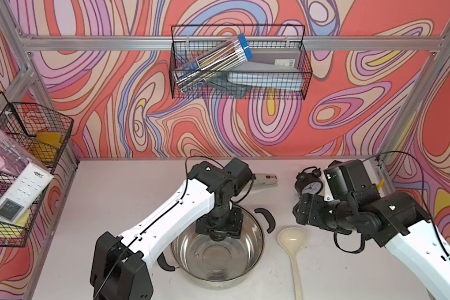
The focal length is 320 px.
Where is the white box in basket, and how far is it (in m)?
(275, 68), 0.900 m
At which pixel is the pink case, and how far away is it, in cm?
(7, 151), 73.4 cm
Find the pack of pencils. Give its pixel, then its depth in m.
(237, 51), 0.790 m
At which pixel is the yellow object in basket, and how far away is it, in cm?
(45, 146), 79.0 cm
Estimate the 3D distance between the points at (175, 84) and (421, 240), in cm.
63.6
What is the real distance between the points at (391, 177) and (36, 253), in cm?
127.3
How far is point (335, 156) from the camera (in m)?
1.277
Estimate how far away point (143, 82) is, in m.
1.030
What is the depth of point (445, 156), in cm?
92.7
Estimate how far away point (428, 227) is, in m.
0.480
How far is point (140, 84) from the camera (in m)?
1.033
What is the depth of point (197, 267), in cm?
95.1
